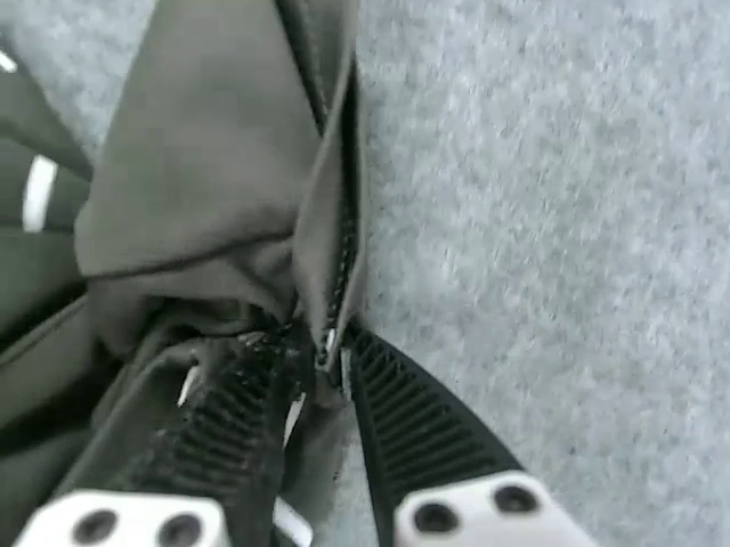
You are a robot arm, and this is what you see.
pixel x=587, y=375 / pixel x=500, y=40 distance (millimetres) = 118
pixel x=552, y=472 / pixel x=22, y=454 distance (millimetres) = 155
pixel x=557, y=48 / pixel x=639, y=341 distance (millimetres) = 107
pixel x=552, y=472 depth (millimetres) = 172
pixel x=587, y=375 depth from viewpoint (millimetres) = 180
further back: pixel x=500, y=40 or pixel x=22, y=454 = pixel x=500, y=40
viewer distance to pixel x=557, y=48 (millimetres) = 180
